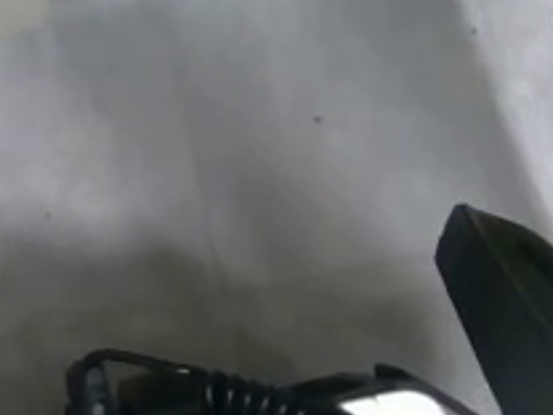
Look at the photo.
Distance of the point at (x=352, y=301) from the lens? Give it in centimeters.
80.5 cm, roughly.
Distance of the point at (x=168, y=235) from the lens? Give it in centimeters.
74.6 cm, roughly.
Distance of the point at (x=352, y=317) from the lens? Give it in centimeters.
80.5 cm, roughly.
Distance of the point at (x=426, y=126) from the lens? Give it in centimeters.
83.6 cm, roughly.
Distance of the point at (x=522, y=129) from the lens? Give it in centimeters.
87.0 cm, roughly.
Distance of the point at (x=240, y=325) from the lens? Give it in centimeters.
76.7 cm, roughly.
